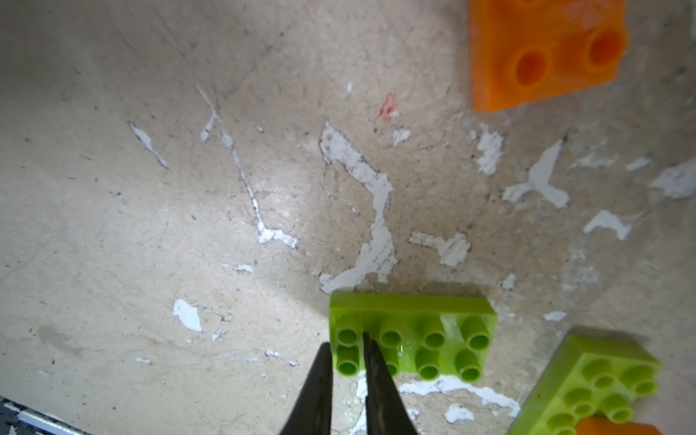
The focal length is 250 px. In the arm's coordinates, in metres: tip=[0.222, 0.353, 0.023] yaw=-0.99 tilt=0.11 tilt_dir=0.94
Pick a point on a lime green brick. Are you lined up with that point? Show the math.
Lime green brick: at (411, 335)
Where the gripper would land: (348, 356)
Error right in the image ≈ 0.024 m
Error up in the image ≈ 0.008 m
Image right, in the arm's axes = (cos(yaw), sin(yaw)) = (cos(-0.99), sin(-0.99)) = (0.549, -0.836)
Image up, in the arm's axes = (-sin(yaw), cos(yaw)) = (0.836, 0.549)
Move = error right · image right + error up · image up = 0.024 · (0.549, -0.836) + 0.008 · (0.836, 0.549) = (0.020, -0.016) m
Goal = tip + move = (0.222, 0.353) + (0.020, -0.016) = (0.242, 0.337) m
Length of the move = √(0.020² + (-0.016)²) = 0.026 m
Lined up (within 0.02 m)? 0.026 ≥ 0.02, so no
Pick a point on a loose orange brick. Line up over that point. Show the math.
Loose orange brick: at (546, 48)
Where the gripper would land: (348, 356)
Error right in the image ≈ 0.046 m
Error up in the image ≈ 0.096 m
Image right, in the arm's axes = (cos(yaw), sin(yaw)) = (cos(-0.99), sin(-0.99)) = (0.549, -0.836)
Image up, in the arm's axes = (-sin(yaw), cos(yaw)) = (0.836, 0.549)
Move = error right · image right + error up · image up = 0.046 · (0.549, -0.836) + 0.096 · (0.836, 0.549) = (0.106, 0.014) m
Goal = tip + move = (0.222, 0.353) + (0.106, 0.014) = (0.328, 0.367) m
Length of the move = √(0.106² + 0.014²) = 0.107 m
Already lined up (within 0.02 m)? 0.107 ≥ 0.02, so no
